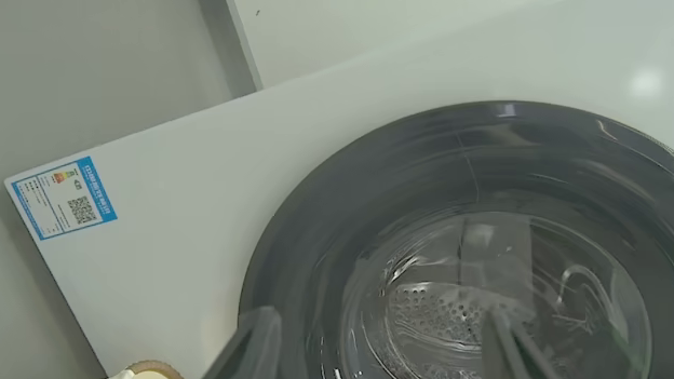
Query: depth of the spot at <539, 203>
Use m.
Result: 0.442m.
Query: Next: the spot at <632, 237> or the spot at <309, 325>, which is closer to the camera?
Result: The spot at <632, 237>.
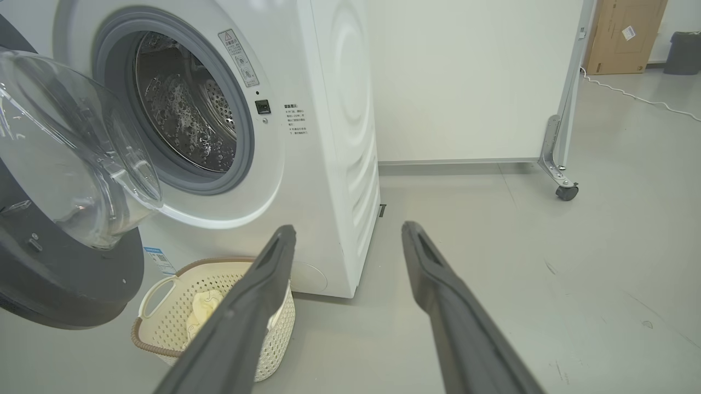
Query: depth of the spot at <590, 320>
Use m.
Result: 0.530m.
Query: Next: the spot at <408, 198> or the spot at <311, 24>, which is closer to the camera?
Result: The spot at <311, 24>.
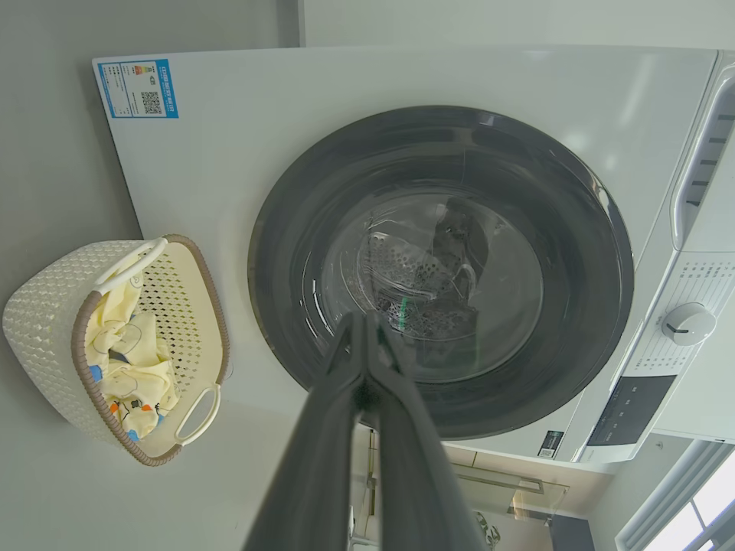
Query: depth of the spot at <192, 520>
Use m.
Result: 0.850m.
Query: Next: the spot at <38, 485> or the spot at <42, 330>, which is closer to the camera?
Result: The spot at <42, 330>.
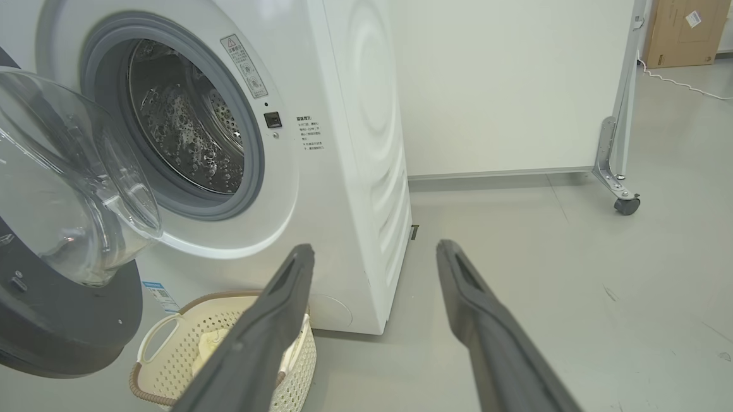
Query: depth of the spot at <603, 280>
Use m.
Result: 0.673m.
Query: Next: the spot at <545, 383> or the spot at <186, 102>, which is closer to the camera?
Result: The spot at <545, 383>.
